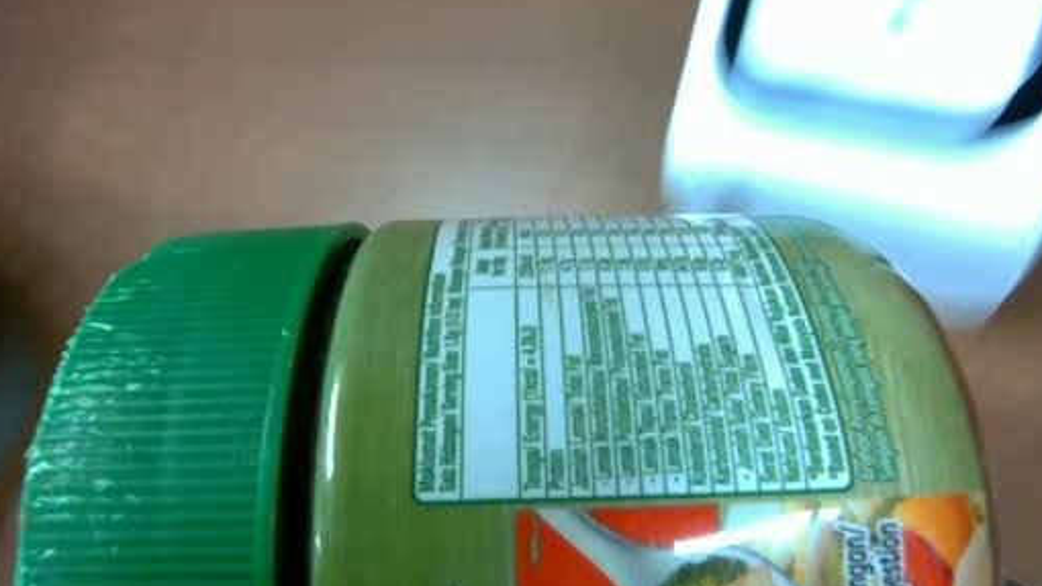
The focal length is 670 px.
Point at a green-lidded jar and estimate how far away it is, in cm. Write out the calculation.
Position in the image: (554, 429)
Endpoints: (39, 430), (973, 430)
Apparent span = 973 - 39 = 934 px
Real span ~ 9.4 cm
Distance = focal length * real span / apparent span = 670 * 9.4 / 934 = 6.7 cm
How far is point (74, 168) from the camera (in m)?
0.41
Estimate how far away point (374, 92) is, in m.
0.31
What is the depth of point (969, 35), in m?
0.14
